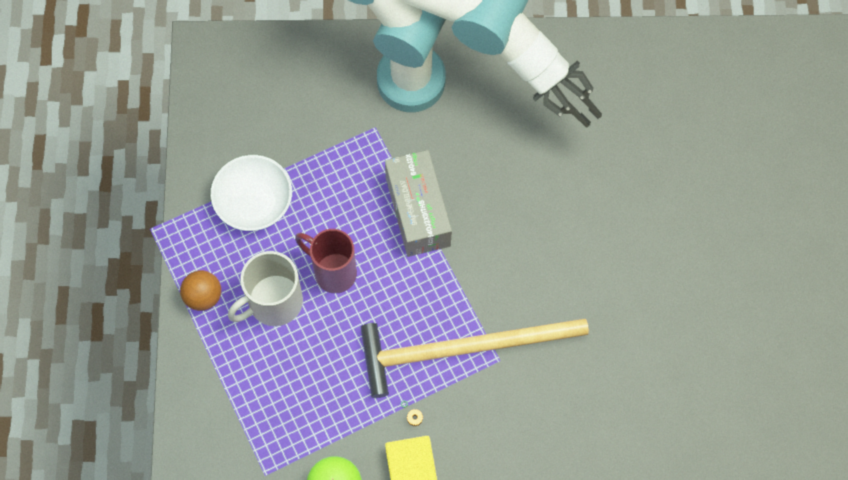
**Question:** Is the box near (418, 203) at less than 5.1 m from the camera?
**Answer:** yes

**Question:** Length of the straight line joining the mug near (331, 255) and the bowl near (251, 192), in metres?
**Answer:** 0.16

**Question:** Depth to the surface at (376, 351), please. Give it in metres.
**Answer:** 2.10

